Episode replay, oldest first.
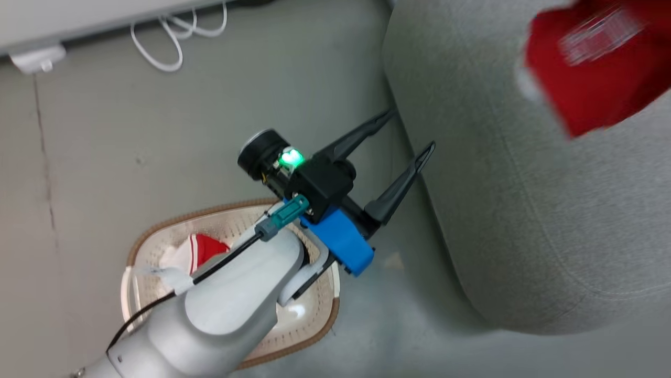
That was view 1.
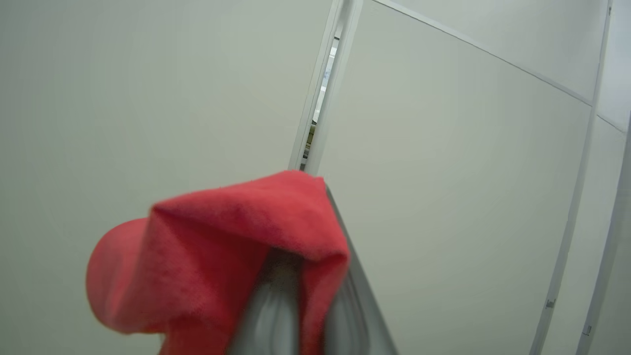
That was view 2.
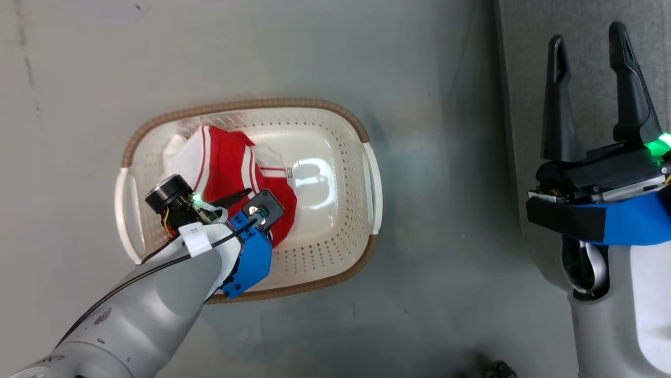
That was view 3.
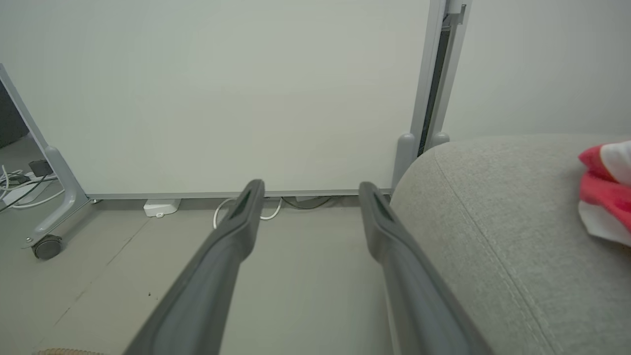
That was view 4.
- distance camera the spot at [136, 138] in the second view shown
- It's about 0.528m away.
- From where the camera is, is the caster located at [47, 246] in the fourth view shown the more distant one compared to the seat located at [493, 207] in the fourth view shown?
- yes
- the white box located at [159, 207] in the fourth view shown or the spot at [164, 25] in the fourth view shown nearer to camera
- The spot at [164, 25] in the fourth view shown is nearer the lens.
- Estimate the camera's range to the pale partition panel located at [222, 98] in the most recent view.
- 0.555m, roughly.
